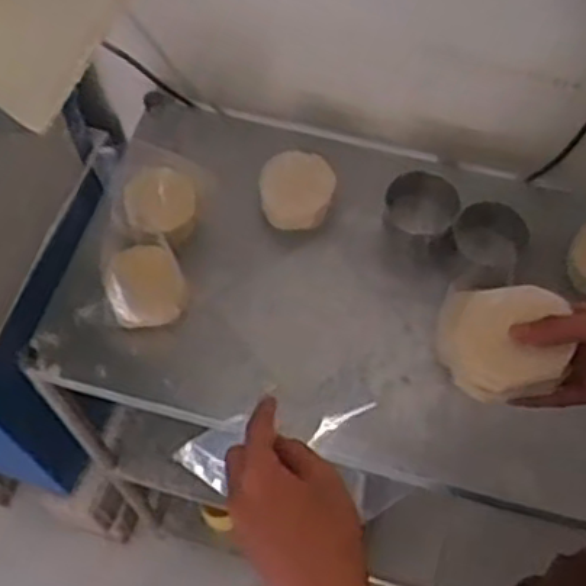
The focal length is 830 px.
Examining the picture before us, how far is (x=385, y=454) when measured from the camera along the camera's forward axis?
0.82 m

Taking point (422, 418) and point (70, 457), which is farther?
point (70, 457)

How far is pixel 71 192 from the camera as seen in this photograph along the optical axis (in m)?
1.04

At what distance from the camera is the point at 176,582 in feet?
4.98

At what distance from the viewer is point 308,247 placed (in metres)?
0.94

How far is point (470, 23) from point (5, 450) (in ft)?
2.74

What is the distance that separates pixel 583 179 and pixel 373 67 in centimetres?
27.6

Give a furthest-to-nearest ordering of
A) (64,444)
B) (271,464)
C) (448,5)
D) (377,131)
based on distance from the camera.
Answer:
(64,444), (377,131), (448,5), (271,464)

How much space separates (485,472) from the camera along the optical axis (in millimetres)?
810

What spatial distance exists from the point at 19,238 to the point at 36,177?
0.08 meters

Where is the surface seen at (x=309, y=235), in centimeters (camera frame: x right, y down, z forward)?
(1.9, -6.6, 94.6)

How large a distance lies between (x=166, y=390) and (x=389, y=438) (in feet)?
0.76

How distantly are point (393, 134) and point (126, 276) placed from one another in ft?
1.22

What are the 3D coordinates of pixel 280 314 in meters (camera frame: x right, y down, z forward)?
(-0.013, 0.022, 0.876)

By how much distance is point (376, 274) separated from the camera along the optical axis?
36.52 inches

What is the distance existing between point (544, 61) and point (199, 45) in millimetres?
380

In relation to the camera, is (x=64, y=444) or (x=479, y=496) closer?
(x=479, y=496)

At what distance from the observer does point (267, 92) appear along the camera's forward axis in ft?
3.25

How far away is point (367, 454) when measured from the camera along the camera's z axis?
2.684ft

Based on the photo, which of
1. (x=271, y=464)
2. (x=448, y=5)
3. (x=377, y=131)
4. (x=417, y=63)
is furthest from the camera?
(x=377, y=131)

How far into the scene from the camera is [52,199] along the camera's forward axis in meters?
1.02

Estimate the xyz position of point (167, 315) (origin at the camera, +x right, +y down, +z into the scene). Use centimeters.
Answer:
(-13.3, 2.4, 87.8)

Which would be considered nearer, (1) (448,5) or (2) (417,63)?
(1) (448,5)
